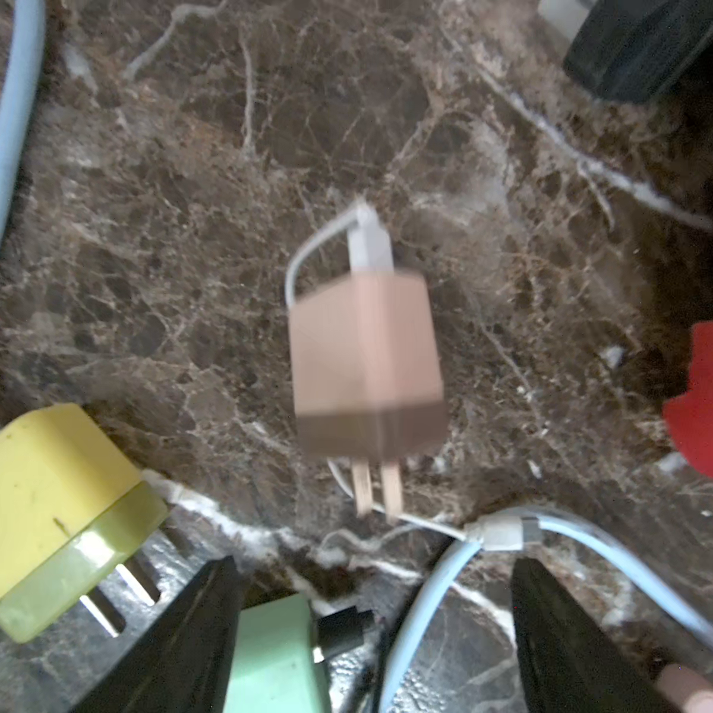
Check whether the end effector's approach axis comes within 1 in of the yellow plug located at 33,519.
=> no
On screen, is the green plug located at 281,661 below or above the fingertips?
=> The green plug located at 281,661 appears below the fingertips in the 2D image.
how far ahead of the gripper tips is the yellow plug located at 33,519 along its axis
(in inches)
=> 0.5 in in the pointing direction.
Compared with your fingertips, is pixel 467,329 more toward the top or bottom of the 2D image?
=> Pixel 467,329 is closer to the top edge than the fingertips.
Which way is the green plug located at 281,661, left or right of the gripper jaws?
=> Left.
